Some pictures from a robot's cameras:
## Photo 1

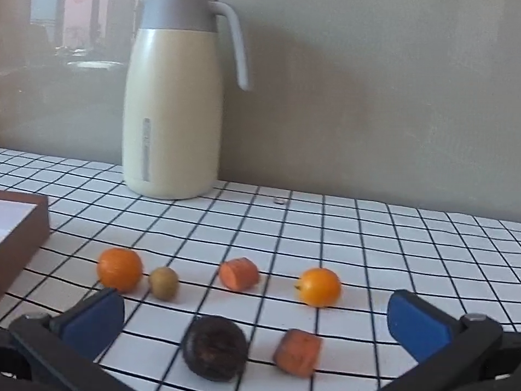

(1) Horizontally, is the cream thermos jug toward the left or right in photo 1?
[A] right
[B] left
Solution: [B] left
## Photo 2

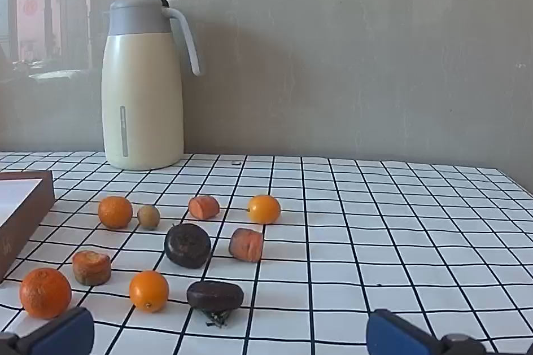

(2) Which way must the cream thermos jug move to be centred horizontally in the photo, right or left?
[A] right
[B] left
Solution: [A] right
